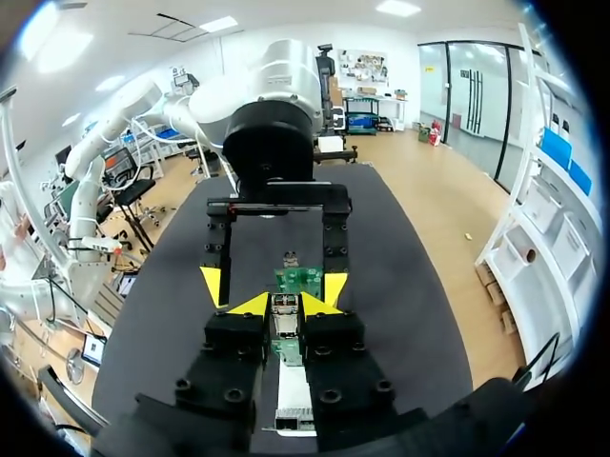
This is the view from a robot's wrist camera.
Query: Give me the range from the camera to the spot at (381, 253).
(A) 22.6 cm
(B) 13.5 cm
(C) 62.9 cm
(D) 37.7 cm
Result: D
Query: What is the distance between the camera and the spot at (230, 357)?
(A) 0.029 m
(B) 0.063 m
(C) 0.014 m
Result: B
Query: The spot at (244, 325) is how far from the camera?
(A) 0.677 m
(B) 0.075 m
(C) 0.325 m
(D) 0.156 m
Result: B
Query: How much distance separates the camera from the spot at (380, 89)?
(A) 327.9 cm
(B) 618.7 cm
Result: A
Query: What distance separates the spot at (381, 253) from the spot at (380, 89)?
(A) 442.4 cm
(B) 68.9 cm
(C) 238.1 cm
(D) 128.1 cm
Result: A
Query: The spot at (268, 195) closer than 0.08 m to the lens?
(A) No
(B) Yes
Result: A
